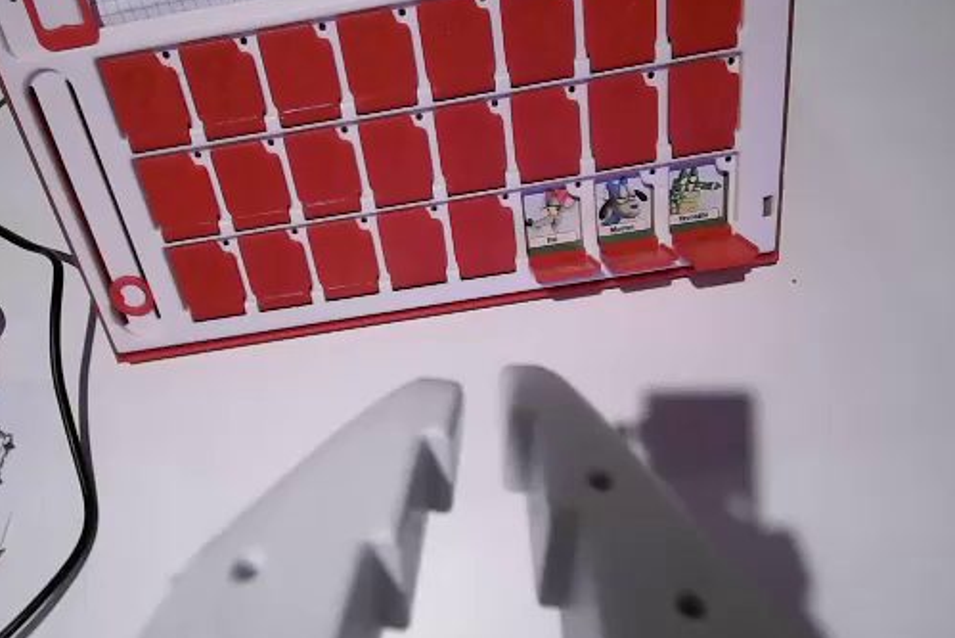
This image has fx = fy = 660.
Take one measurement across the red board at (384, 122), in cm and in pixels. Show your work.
Real size: about 30.8 cm
Edges: (18, 122), (785, 122)
Size in the image = 785 - 18 = 767 px
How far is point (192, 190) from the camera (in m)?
0.279
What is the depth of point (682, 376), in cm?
29.1
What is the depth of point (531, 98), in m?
0.266
